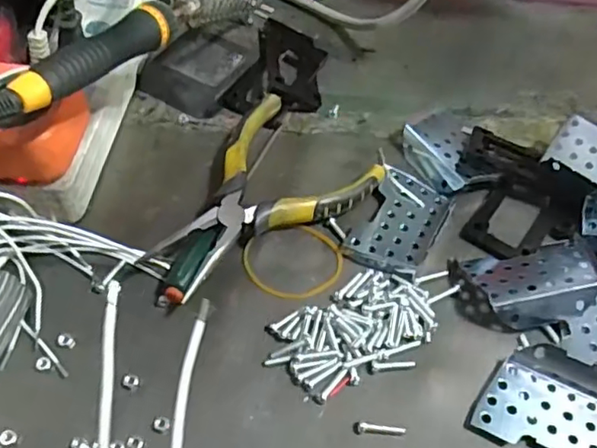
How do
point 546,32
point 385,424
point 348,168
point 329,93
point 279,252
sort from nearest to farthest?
point 385,424
point 279,252
point 348,168
point 329,93
point 546,32

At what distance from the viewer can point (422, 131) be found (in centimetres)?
39.7

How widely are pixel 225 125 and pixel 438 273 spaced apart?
0.174m

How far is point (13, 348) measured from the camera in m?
0.307

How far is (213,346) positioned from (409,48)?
11.33 inches

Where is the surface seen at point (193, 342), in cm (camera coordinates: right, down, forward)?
(-4.0, 4.6, 22.9)

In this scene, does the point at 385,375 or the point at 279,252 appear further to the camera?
the point at 279,252

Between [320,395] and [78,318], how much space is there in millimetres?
134

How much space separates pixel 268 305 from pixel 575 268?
0.168 metres

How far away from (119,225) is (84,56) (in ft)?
0.354

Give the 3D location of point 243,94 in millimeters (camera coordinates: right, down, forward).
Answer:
(-39, -92, 421)

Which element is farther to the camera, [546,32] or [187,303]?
[546,32]

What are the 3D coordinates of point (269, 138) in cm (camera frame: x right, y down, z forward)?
(-2.0, -5.8, 40.2)

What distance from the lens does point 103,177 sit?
37.9 cm

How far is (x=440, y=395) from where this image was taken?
0.987 feet

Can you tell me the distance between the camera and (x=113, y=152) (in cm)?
39.3

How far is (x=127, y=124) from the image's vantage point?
1.330ft

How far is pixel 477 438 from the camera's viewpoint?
29.0 cm

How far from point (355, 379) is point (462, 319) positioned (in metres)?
0.072

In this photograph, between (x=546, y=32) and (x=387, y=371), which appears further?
(x=546, y=32)

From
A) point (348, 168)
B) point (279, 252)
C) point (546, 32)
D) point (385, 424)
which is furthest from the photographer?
point (546, 32)

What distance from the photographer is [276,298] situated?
1.082 feet

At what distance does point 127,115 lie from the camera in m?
0.411
